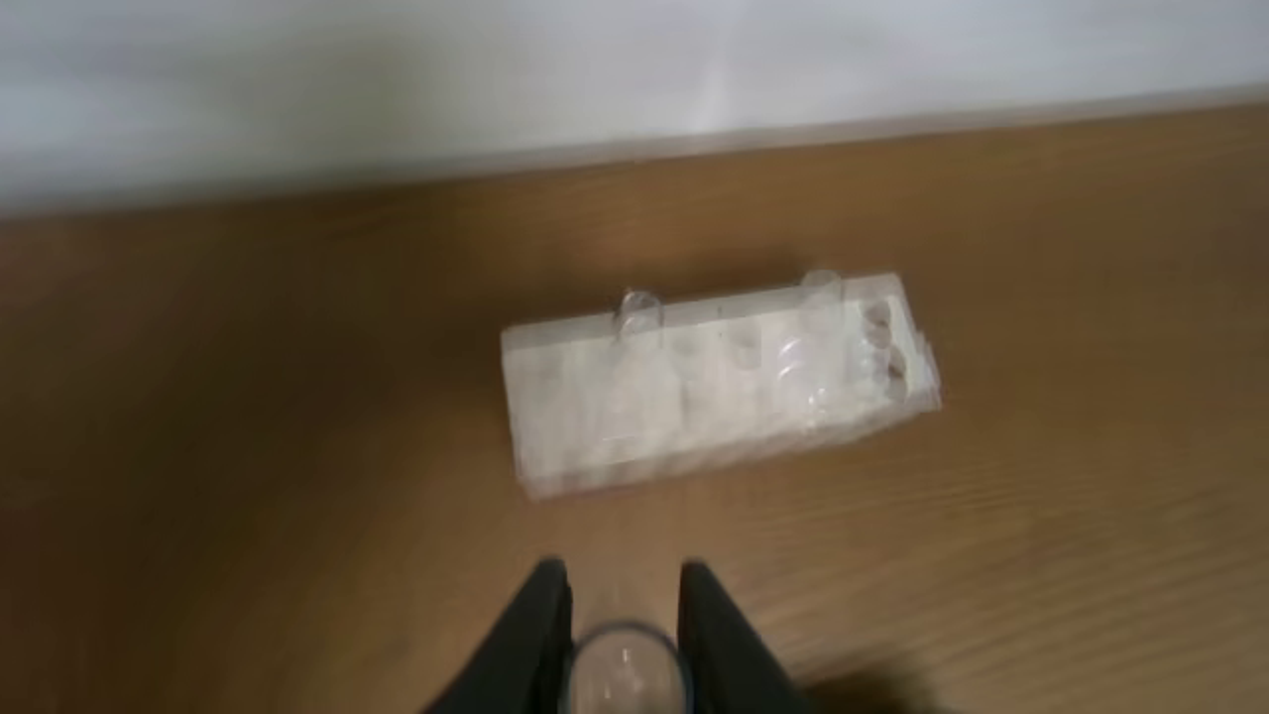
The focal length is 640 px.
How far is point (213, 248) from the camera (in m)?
0.36
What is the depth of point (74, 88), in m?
0.29
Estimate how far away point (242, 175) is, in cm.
37.1
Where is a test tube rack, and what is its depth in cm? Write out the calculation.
Location: (714, 377)
Opposite edges: (508, 411), (921, 332)
Span in the image = √((921 − 508)² + (411 − 332)²) = 420 px
Physical span ≈ 18.2 cm
Depth = focal length × physical span ÷ span in the image = 640 × 18.2 ÷ 420 = 27.7 cm
